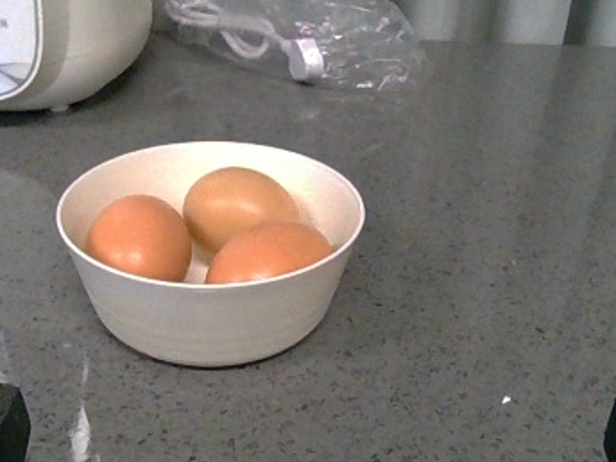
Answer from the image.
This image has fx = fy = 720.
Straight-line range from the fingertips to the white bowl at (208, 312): 5.4 in.
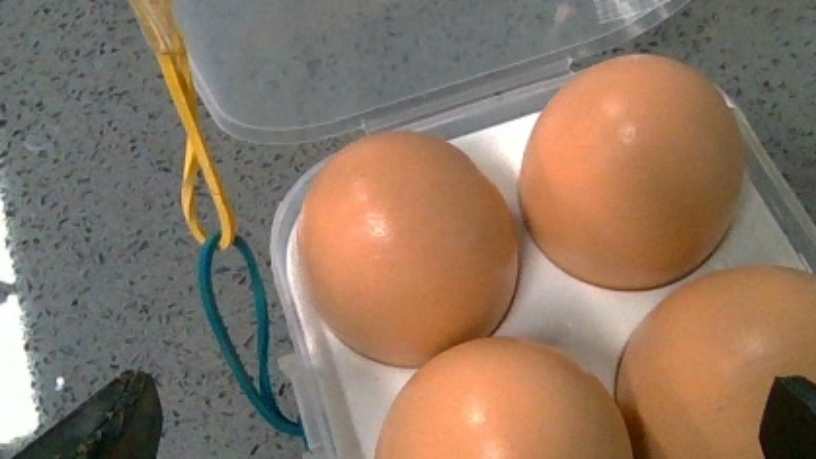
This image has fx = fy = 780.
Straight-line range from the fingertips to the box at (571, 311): 2.2 in.
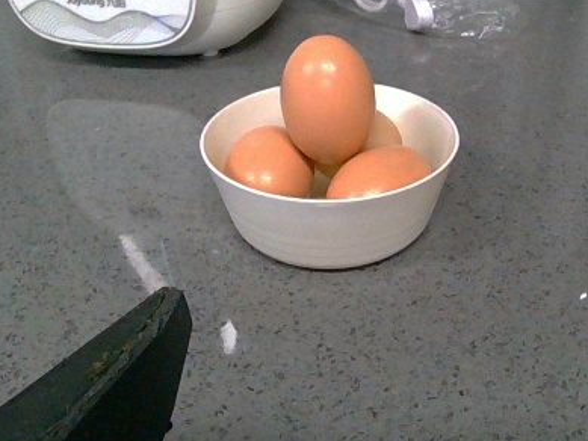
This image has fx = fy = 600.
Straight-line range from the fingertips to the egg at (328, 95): 6.7 in.
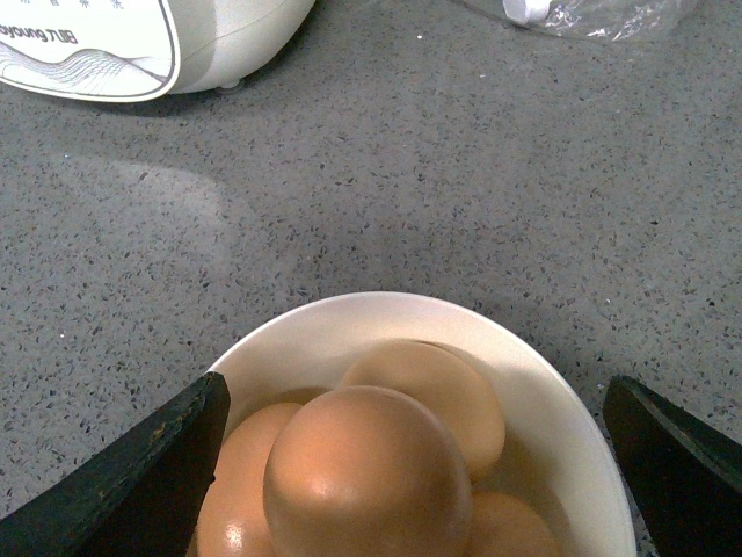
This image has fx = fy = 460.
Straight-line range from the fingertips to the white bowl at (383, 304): 1.6 in.
